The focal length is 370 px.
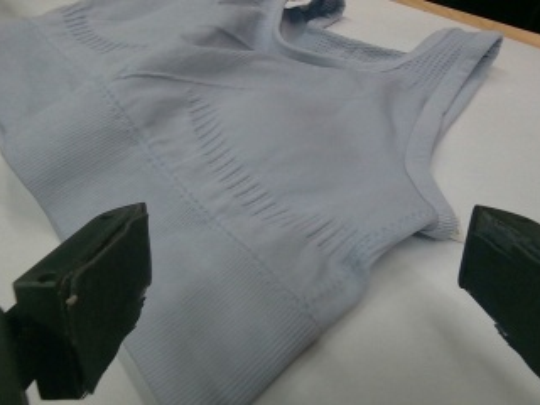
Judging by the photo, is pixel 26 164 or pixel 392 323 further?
pixel 26 164

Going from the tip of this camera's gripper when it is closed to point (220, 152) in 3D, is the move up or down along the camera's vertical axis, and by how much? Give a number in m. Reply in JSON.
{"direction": "up", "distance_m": 0.032}

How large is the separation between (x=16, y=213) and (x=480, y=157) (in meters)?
0.256

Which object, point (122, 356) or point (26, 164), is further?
point (26, 164)

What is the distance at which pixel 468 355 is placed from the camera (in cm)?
13.6

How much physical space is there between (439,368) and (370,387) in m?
0.027

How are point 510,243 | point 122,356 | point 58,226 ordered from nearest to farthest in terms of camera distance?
1. point 510,243
2. point 122,356
3. point 58,226

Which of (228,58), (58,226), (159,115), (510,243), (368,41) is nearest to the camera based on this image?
(510,243)

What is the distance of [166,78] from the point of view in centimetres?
20.1

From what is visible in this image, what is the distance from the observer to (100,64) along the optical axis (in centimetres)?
22.3

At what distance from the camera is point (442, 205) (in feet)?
0.566

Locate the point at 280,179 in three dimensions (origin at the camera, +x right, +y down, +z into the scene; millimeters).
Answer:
(5, -11, 182)

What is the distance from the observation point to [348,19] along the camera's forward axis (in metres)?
0.369

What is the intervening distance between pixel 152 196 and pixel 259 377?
0.305 feet

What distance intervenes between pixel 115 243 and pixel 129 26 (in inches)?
9.53

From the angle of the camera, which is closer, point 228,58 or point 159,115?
point 159,115

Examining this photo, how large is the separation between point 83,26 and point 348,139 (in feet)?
0.673

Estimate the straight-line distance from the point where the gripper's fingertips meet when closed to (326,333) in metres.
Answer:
0.052

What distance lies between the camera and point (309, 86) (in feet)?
0.766

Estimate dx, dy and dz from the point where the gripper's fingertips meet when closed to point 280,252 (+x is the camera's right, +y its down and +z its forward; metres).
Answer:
(-0.004, 0.015, 0.042)

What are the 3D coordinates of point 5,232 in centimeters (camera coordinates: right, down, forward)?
(-12.5, 1.4, 17.1)

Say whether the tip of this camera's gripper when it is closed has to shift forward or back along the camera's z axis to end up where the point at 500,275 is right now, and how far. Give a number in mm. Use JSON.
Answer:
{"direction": "back", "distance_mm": 33}

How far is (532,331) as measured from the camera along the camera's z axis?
0.237 feet

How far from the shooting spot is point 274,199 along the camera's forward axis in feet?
0.569

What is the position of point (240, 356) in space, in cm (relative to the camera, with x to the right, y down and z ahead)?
(-1.0, 5.4, 12.8)

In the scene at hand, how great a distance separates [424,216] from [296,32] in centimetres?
21.3

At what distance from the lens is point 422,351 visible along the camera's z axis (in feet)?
0.449
